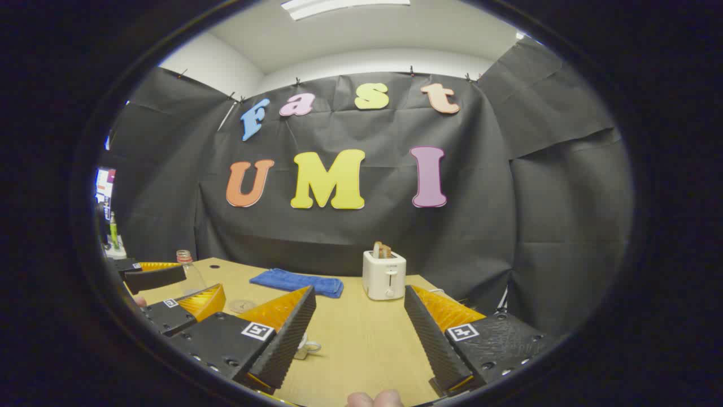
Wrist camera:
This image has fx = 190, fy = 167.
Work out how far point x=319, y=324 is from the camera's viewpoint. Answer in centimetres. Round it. 35 cm
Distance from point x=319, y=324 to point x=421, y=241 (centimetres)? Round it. 56 cm
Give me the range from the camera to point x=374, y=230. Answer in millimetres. 753 mm
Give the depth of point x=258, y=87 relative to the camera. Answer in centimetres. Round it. 109 cm
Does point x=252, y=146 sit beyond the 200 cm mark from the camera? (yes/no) No
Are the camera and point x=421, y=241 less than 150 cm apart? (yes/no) Yes
